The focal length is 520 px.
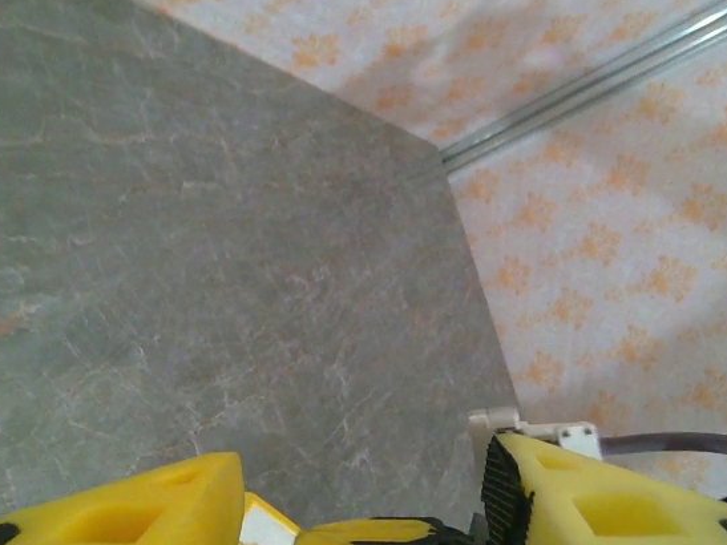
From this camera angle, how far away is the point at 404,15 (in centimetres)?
49.3

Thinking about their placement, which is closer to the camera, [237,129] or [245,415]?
[245,415]

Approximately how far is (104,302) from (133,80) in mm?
167

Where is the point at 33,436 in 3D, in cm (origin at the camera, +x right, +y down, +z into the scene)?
(-15.4, 7.7, 24.0)

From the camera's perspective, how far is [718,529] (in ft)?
0.20

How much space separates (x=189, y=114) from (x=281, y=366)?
0.20 meters

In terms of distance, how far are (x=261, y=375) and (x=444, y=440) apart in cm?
23.9

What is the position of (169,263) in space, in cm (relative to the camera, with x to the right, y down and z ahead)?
(-12.4, -0.6, 33.3)

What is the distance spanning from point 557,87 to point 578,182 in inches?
5.17

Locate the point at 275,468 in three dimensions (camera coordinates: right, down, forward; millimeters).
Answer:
(-58, 130, 346)

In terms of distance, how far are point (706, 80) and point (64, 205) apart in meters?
0.70

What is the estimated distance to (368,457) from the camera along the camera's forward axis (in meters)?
0.42

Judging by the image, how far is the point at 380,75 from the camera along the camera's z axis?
574 mm

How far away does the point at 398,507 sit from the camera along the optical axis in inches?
16.98

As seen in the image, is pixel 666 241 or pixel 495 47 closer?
pixel 495 47

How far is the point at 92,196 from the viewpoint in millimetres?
306

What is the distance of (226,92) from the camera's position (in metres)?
0.44

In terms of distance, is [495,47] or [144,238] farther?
[495,47]

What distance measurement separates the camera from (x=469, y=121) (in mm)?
735

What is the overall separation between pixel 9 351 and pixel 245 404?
14.3cm

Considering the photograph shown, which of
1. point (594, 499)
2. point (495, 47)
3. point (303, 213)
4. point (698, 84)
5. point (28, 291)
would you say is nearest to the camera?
point (594, 499)

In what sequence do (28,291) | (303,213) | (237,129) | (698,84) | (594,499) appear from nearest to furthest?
(594,499), (28,291), (237,129), (303,213), (698,84)

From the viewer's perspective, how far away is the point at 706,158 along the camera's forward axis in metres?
0.62
